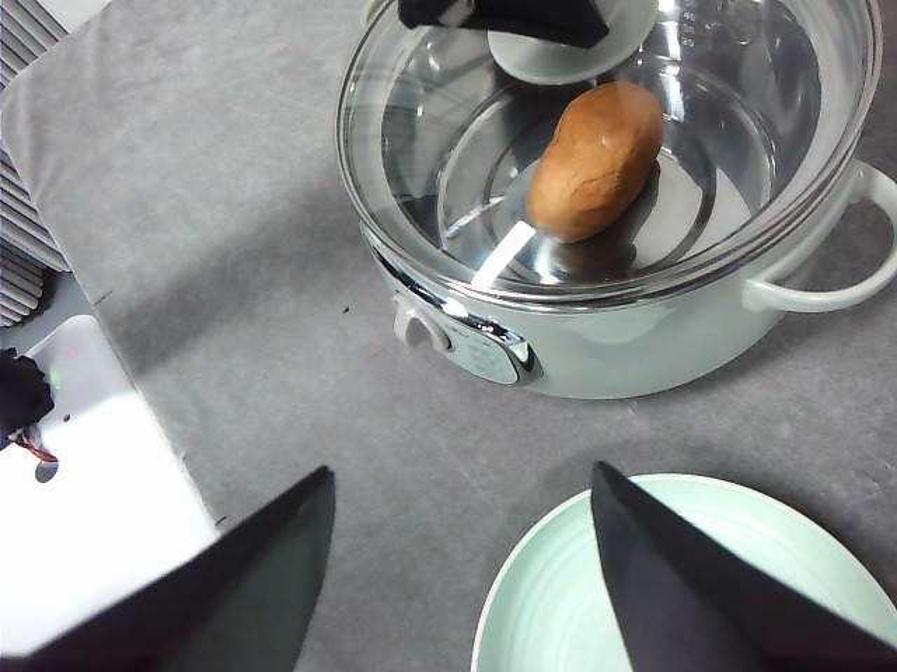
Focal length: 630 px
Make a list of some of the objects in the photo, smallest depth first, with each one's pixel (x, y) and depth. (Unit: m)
1. white electric cooking pot: [767, 102], 0.330 m
2. light green plate: [547, 608], 0.333 m

